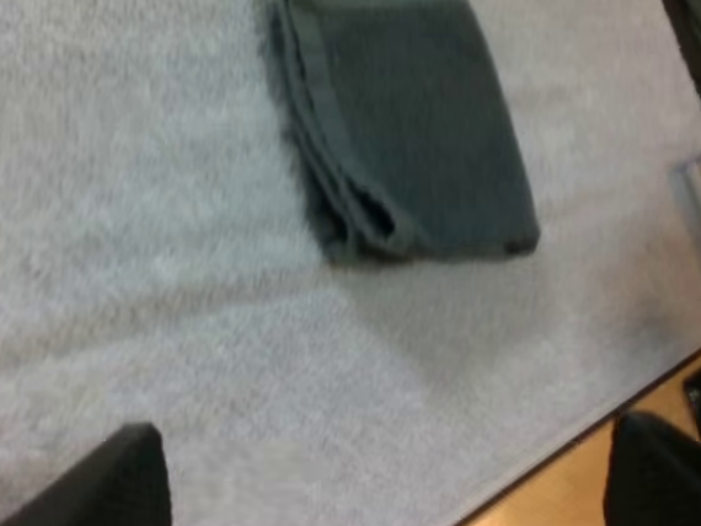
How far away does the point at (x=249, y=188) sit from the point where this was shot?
Approx. 336 millimetres
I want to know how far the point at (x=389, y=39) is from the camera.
Approx. 390 millimetres
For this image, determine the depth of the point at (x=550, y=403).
Approx. 414 millimetres
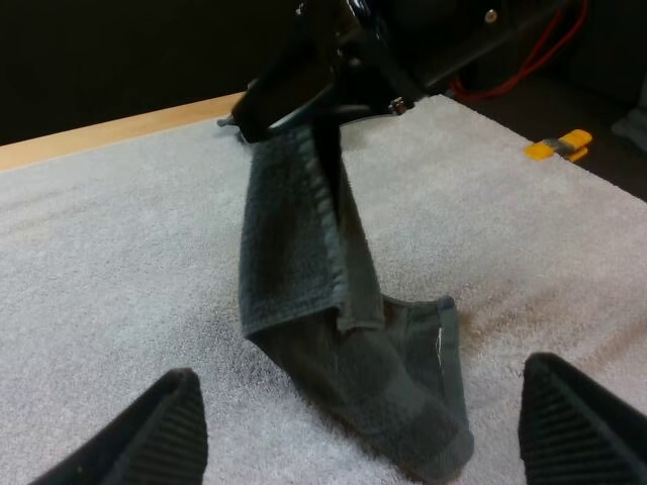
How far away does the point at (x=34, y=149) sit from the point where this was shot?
Approx. 669 millimetres
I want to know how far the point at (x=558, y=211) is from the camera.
Approx. 645 millimetres
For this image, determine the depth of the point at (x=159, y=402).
Approx. 90 millimetres
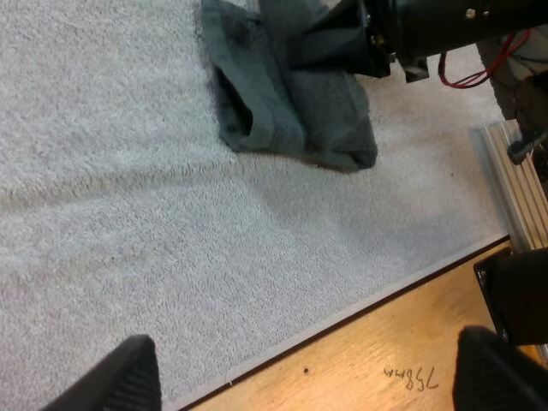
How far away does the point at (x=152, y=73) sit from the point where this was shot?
Approx. 360 millimetres
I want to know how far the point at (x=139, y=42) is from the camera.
Approx. 361 millimetres
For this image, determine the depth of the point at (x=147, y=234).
Approx. 328 millimetres
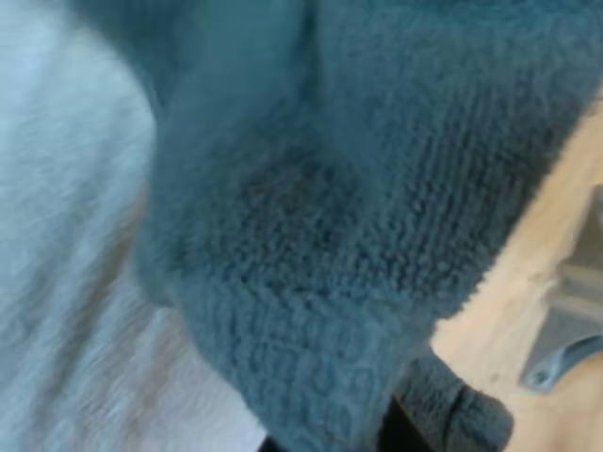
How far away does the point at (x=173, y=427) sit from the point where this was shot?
Approx. 320 millimetres
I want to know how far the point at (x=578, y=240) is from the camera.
Approx. 352 millimetres
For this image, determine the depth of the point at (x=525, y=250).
Approx. 345 millimetres
